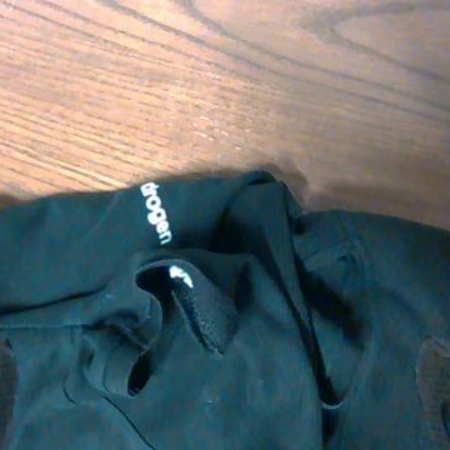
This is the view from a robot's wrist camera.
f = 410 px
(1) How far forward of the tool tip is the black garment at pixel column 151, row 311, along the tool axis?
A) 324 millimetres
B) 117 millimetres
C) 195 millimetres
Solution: B
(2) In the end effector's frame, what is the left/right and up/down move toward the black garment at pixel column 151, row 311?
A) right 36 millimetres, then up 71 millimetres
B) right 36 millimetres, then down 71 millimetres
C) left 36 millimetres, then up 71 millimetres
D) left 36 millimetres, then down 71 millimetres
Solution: D
